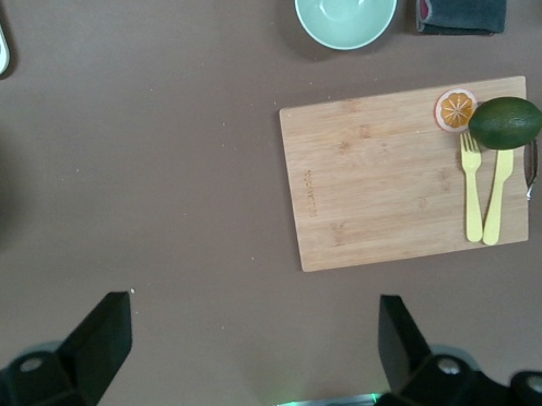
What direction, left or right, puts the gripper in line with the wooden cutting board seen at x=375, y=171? right
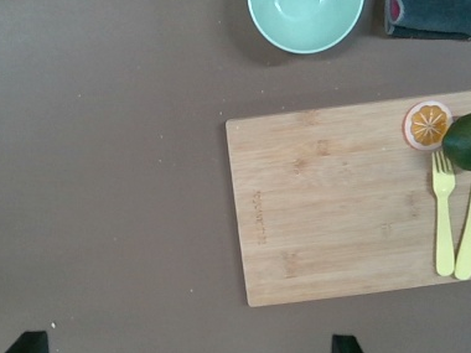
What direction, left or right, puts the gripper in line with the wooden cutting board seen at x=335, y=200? right
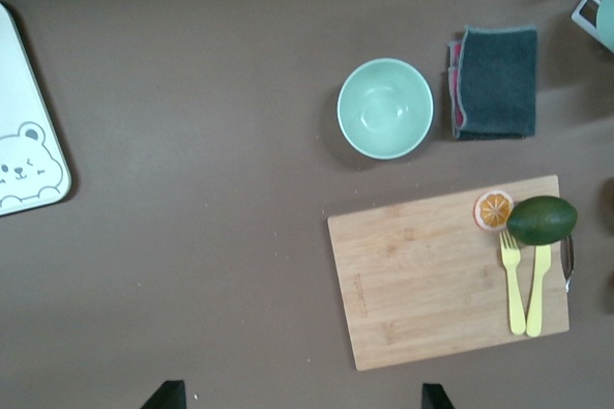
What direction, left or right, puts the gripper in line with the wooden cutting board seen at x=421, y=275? right
